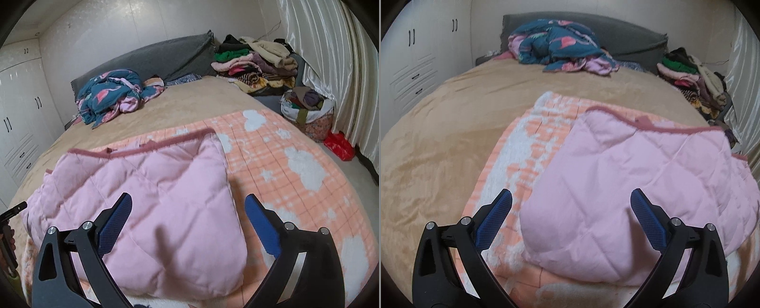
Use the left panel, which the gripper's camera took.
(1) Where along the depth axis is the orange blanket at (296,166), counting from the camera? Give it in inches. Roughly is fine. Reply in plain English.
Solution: The camera sees the orange blanket at (296,166) at a depth of 11 inches.
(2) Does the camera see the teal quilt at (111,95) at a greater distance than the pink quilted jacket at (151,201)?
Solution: Yes.
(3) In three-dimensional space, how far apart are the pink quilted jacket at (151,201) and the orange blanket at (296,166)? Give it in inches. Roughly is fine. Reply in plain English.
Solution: The vector from the pink quilted jacket at (151,201) to the orange blanket at (296,166) has a length of 13 inches.
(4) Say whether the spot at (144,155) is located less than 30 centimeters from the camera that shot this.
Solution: Yes.
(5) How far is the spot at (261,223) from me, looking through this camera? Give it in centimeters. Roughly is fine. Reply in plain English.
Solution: The spot at (261,223) has a depth from the camera of 8 centimeters.
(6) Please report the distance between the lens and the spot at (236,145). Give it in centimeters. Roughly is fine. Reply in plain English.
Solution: Seen from the camera, the spot at (236,145) lies at a depth of 41 centimeters.
